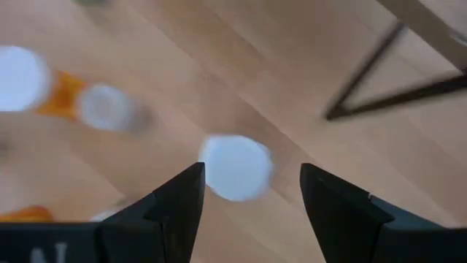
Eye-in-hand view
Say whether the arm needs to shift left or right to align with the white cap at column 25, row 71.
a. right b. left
b

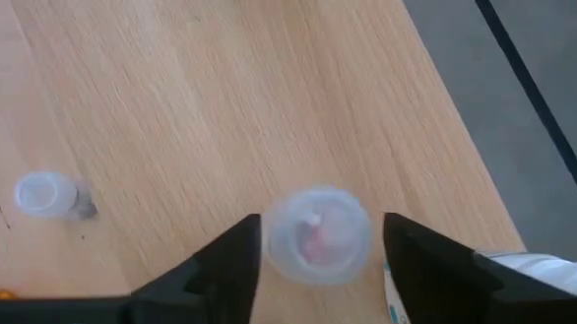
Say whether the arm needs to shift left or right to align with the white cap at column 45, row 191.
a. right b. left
b

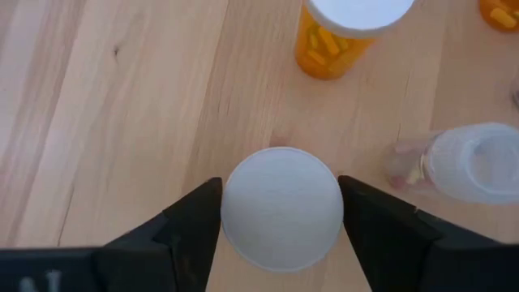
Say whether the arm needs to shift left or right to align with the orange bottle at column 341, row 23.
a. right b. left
a

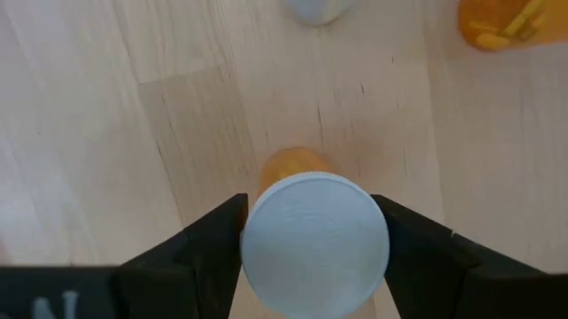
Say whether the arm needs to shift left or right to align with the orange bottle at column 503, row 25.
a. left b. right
b

